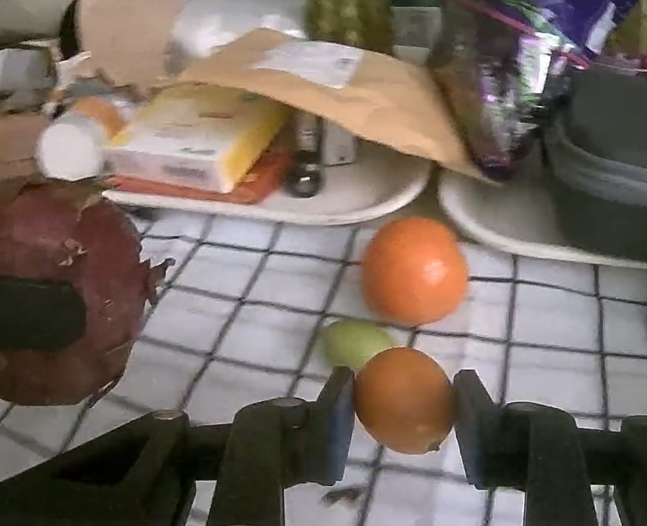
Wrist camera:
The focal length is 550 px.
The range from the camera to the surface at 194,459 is 8.9 centimeters.
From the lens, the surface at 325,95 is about 30.5 centimeters away.
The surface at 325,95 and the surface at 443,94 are 9.2 centimeters apart.
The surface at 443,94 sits 35.0 centimeters from the camera.
